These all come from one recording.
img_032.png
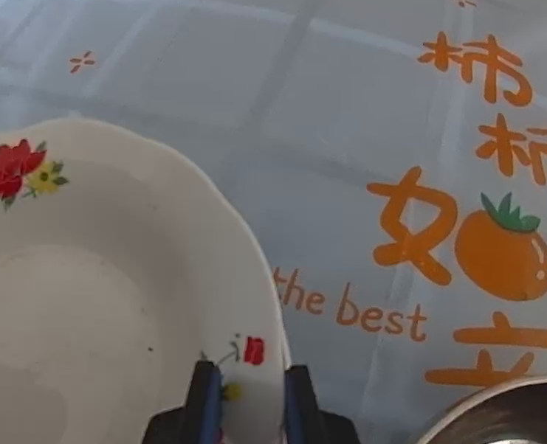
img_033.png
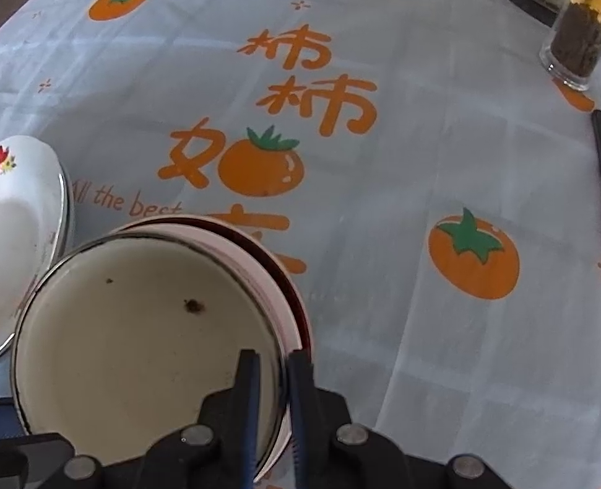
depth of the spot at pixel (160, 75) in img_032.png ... 25.6 cm.
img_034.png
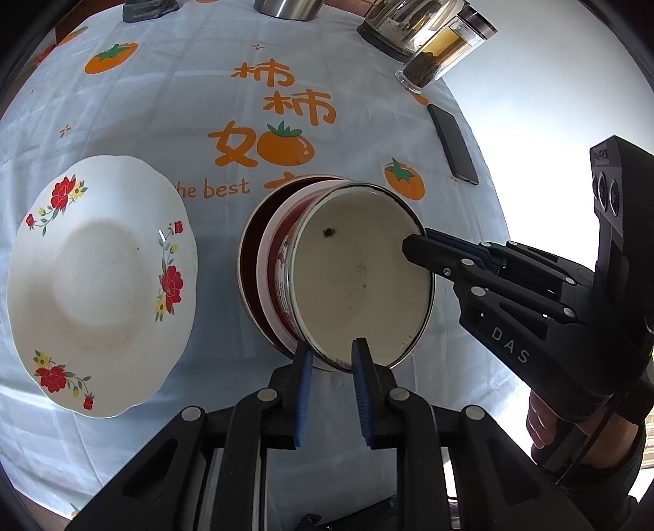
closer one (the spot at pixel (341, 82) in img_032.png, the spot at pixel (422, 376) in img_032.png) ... The spot at pixel (422, 376) in img_032.png.
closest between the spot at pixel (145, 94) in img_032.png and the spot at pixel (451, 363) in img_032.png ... The spot at pixel (451, 363) in img_032.png.
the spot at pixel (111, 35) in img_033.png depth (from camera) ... 33.2 cm.
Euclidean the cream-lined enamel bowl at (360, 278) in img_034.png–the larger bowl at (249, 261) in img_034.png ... 7.5 cm.
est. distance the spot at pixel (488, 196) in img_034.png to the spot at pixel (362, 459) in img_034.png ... 45.5 cm.
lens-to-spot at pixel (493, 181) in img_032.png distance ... 22.1 cm.
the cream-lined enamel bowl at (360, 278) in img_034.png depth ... 16.9 cm.
